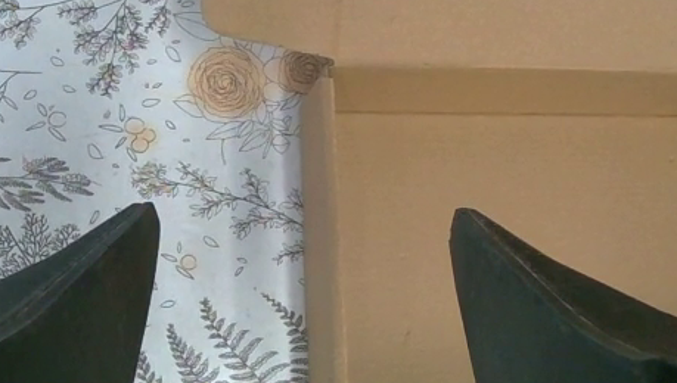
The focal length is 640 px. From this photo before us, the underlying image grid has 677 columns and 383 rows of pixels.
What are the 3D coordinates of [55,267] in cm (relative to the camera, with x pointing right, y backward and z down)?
(-4.7, -10.4, 1.2)

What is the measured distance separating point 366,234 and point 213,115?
99 millimetres

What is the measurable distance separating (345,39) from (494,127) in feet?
0.399

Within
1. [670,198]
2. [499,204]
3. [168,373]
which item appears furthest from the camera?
[670,198]

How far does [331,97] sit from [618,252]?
0.195 m

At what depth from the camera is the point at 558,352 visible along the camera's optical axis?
90 millimetres

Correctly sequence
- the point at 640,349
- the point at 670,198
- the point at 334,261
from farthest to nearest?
1. the point at 670,198
2. the point at 334,261
3. the point at 640,349

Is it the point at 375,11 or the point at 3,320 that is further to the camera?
the point at 375,11

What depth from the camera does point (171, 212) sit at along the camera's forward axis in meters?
0.308

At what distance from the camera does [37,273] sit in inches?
3.99

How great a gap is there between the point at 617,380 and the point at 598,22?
25.6cm

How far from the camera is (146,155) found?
30.8 cm

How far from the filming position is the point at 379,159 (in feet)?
1.093

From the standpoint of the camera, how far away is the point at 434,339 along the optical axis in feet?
1.075

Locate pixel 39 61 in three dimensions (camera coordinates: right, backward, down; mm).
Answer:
(-148, -302, -64)

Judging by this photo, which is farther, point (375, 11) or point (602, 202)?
point (602, 202)

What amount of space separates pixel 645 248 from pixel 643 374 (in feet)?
1.069

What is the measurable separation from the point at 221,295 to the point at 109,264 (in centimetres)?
19.8

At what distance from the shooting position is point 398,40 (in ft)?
0.894

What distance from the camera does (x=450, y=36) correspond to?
277 millimetres

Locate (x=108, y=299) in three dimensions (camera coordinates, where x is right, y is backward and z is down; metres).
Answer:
(-0.041, -0.114, 0.019)

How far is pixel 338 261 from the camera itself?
25.9 cm

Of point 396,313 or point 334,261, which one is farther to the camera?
point 396,313
